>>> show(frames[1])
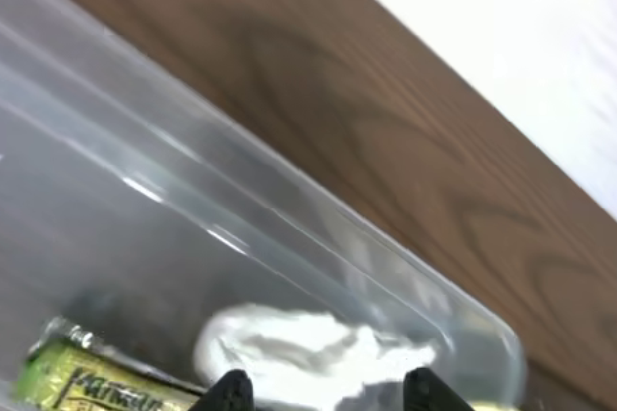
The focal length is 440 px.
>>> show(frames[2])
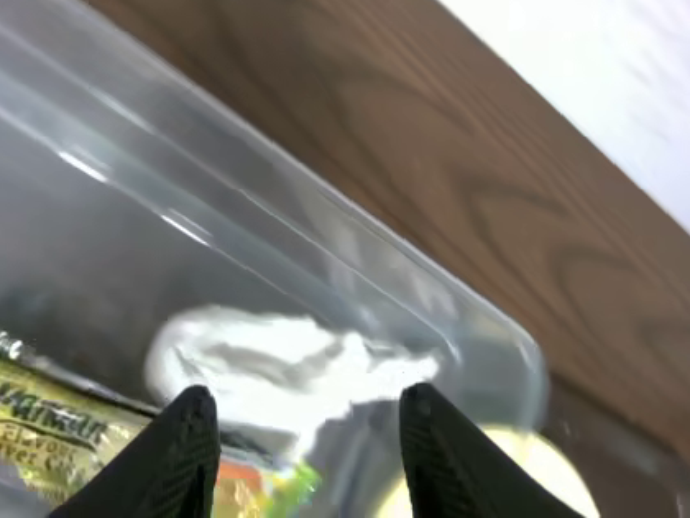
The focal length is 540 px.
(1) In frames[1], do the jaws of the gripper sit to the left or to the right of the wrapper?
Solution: Right
